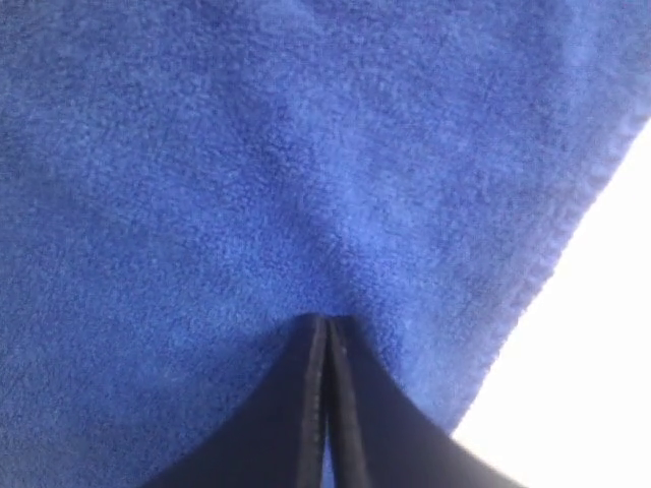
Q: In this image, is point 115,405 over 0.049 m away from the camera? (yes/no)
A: Yes
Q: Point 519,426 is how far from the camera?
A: 0.136 m
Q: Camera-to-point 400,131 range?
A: 0.108 m
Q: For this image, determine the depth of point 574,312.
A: 0.125 m
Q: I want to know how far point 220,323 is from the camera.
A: 0.116 m
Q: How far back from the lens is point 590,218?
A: 0.116 m
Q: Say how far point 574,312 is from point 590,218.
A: 0.025 m
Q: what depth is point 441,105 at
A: 0.107 m
